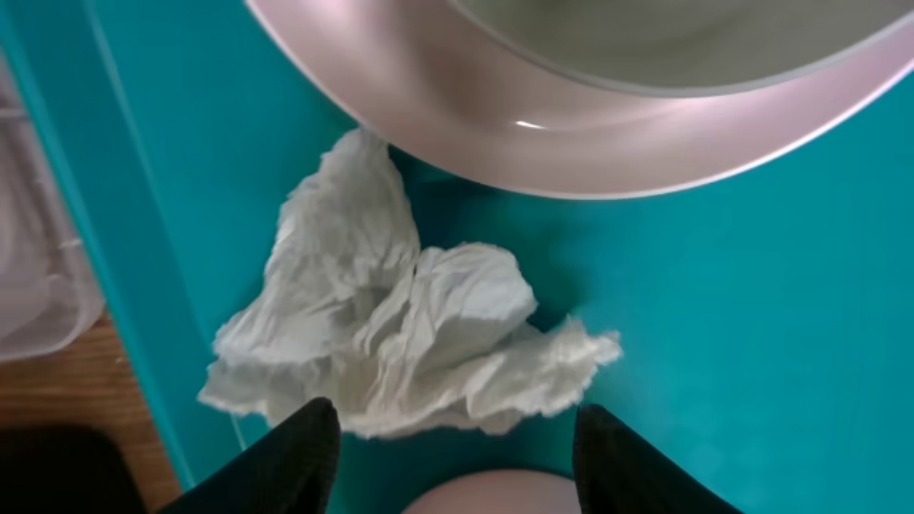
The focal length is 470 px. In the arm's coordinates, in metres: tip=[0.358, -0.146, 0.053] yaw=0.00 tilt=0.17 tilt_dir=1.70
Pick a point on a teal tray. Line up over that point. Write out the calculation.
Teal tray: pixel (744, 271)
Spot straight below the gripper: (458, 345)
Offset right in the picture ≈ 0.087 m
Offset up in the picture ≈ 0.017 m
Picture right, in the arm's axes = (cos(yaw), sin(yaw)) = (cos(0.00), sin(0.00)) = (1.000, 0.000)
Picture up, in the arm's axes = (-sin(yaw), cos(yaw)) = (0.000, 1.000)
Move = offset right × picture right + offset up × picture up = 0.087 × (1.000, 0.000) + 0.017 × (0.000, 1.000) = (0.087, 0.017) m
Target = tip + move = (0.358, -0.146) + (0.087, 0.017) = (0.445, -0.129) m
Length of the move = √(0.087² + 0.017²) = 0.089 m
Lined up before the move (within 0.02 m)? 0.089 ≥ 0.02, so no
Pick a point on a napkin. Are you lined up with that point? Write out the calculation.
Napkin: pixel (382, 327)
Spot straight below the gripper: (458, 345)
Offset right in the picture ≈ -0.021 m
Offset up in the picture ≈ 0.004 m
Picture right, in the arm's axes = (cos(yaw), sin(yaw)) = (cos(0.00), sin(0.00)) = (1.000, 0.000)
Picture up, in the arm's axes = (-sin(yaw), cos(yaw)) = (0.000, 1.000)
Move = offset right × picture right + offset up × picture up = -0.021 × (1.000, 0.000) + 0.004 × (0.000, 1.000) = (-0.021, 0.004) m
Target = tip + move = (0.358, -0.146) + (-0.021, 0.004) = (0.337, -0.142) m
Length of the move = √((-0.021)² + 0.004²) = 0.021 m
Lined up (within 0.02 m)? 0.021 ≥ 0.02, so no
